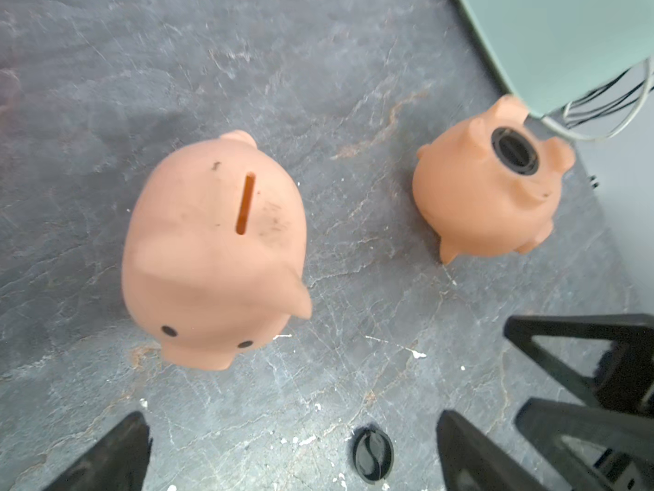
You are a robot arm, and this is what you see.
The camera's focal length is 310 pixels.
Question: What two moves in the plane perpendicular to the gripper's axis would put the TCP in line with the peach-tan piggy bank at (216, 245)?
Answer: left: 33 mm, up: 27 mm

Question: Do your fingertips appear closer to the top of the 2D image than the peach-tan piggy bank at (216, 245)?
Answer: no

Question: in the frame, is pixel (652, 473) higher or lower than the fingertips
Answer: lower

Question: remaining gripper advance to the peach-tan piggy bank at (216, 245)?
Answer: roughly 59 mm

